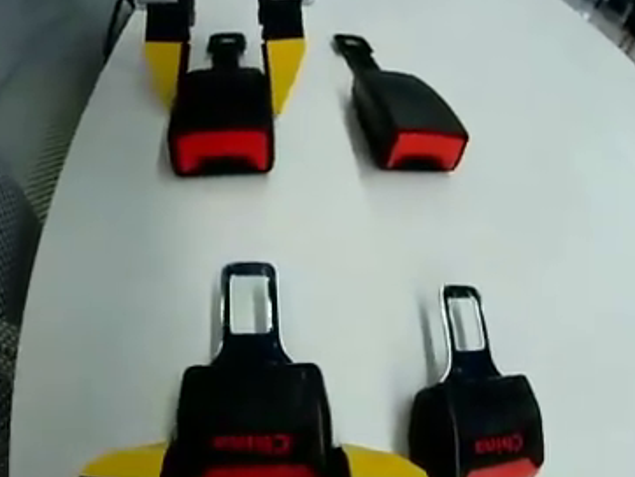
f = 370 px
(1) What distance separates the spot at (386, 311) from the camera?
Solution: Approx. 16.4 cm.
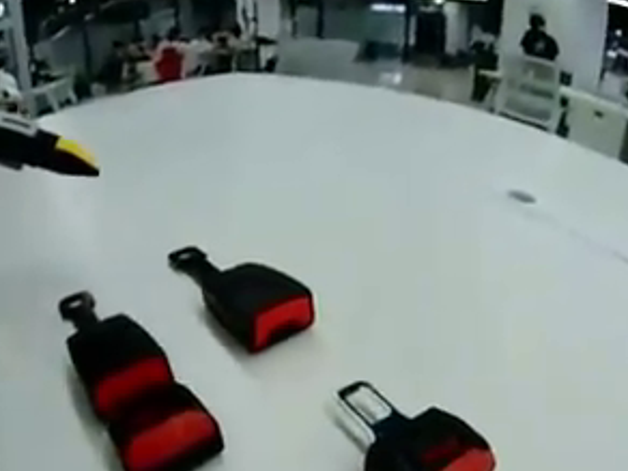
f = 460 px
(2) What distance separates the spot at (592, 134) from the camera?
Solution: Approx. 237.1 cm.
